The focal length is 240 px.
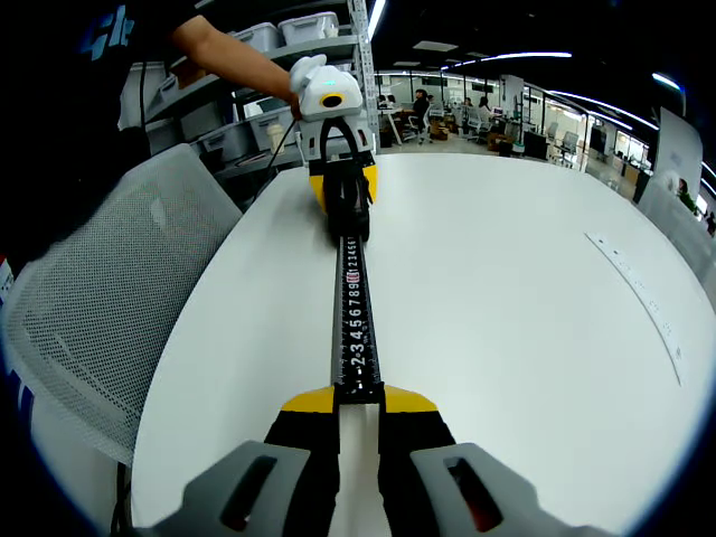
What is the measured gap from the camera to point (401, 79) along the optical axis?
4.252 meters

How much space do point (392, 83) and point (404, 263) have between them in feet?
20.526

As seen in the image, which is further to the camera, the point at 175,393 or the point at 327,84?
the point at 327,84

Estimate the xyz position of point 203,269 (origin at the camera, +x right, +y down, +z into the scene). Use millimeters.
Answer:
(-241, -10, 301)

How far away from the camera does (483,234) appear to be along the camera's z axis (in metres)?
0.264

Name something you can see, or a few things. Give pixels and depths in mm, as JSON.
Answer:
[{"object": "blade", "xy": [355, 318], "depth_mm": 165}]

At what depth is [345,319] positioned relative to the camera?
16.5cm

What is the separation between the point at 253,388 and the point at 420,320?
0.140m

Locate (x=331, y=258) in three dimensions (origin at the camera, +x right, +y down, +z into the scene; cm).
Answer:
(-3.3, -1.8, 25.5)

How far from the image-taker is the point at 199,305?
8.61 inches

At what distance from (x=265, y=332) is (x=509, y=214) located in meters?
0.358

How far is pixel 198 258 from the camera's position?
29.6cm

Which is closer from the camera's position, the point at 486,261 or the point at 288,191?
the point at 486,261

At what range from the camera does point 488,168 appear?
0.478 metres

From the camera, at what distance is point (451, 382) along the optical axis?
140mm

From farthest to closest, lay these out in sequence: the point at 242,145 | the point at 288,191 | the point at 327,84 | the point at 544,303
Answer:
1. the point at 242,145
2. the point at 288,191
3. the point at 327,84
4. the point at 544,303

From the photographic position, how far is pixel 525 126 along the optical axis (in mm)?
3418

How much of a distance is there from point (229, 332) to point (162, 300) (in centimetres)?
14.2
